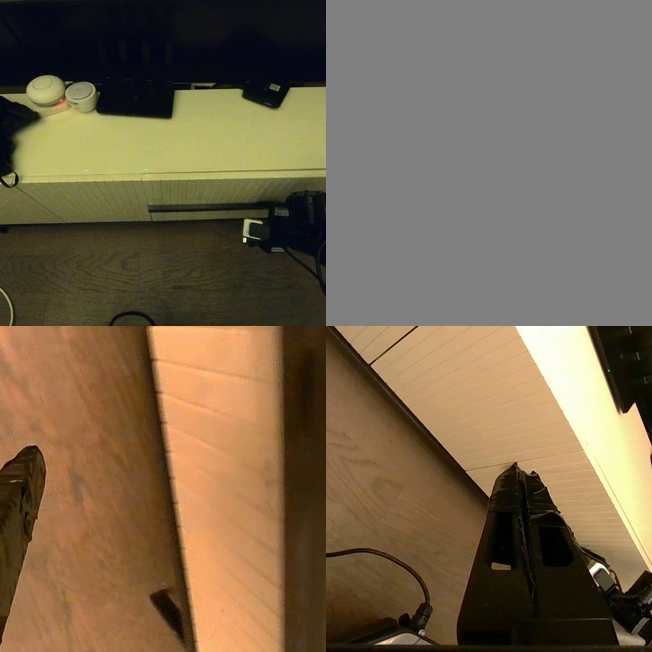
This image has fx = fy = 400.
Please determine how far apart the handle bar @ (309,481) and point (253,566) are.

97 millimeters

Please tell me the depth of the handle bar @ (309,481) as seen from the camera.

140 millimeters

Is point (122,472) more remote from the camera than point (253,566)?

yes

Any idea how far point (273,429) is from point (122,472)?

260 millimeters

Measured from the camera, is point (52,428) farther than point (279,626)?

yes

